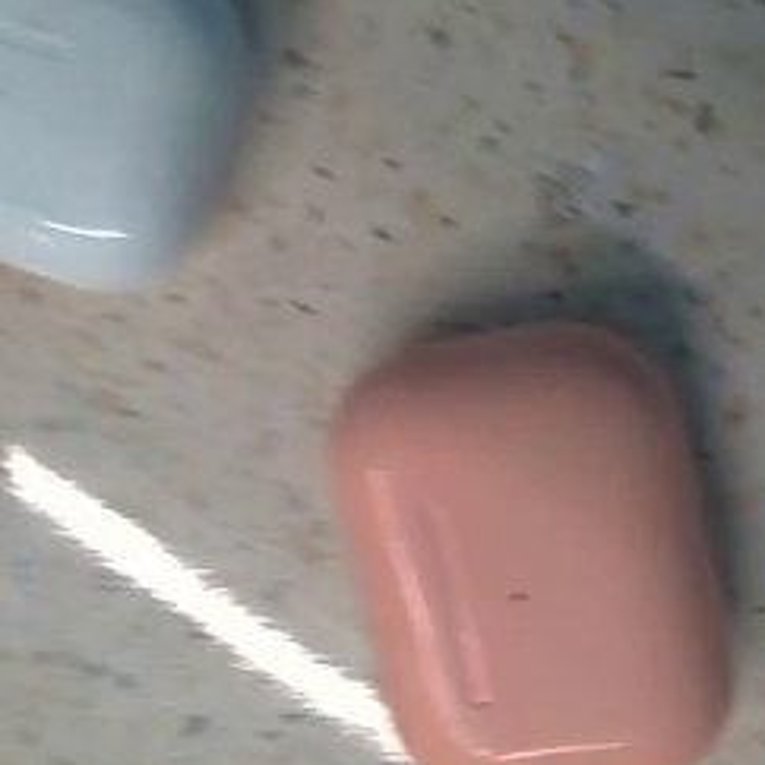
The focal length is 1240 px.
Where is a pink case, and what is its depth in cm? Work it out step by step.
Pixel: (532, 557)
Opposite edges: (360, 603), (711, 519)
Size in the image = √((711 − 360)² + (603 − 519)²) = 361 px
Physical size ≈ 4.5 cm
Distance = focal length × physical size ÷ size in the image = 1240 × 4.5 ÷ 361 = 15.5 cm
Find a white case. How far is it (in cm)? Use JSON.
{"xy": [20, 86], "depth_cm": 15.2}
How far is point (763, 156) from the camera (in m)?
0.155
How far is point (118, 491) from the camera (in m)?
0.179
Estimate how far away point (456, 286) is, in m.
0.165
